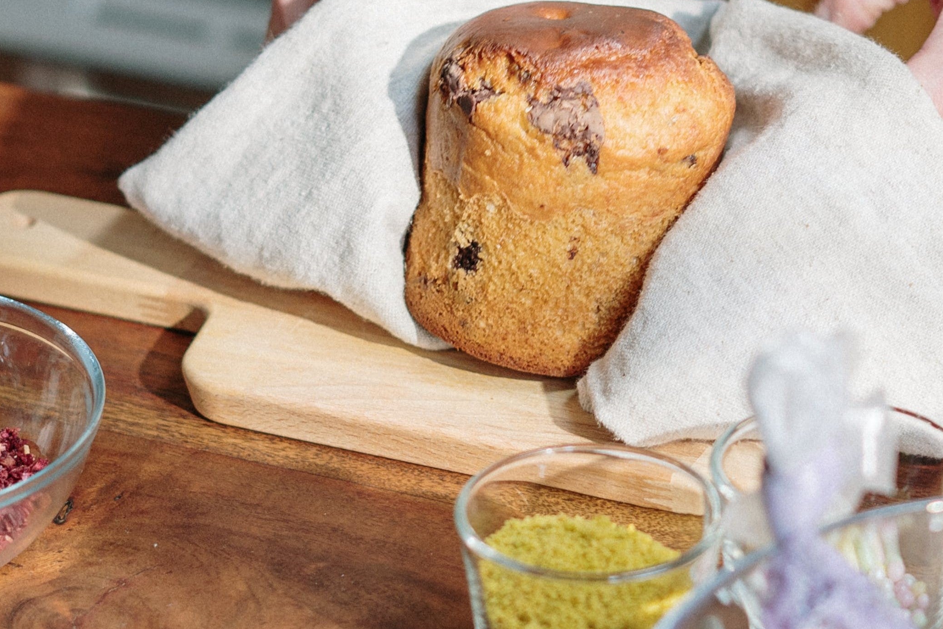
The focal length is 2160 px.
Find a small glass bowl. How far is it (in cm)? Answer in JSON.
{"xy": [914, 480], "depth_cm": 70.0}
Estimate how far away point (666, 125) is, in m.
0.77
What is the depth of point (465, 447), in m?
0.78
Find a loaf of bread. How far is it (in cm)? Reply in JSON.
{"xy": [554, 178], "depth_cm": 77.7}
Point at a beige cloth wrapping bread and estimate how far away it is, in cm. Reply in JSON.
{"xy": [750, 237], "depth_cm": 76.6}
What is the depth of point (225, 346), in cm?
81.8
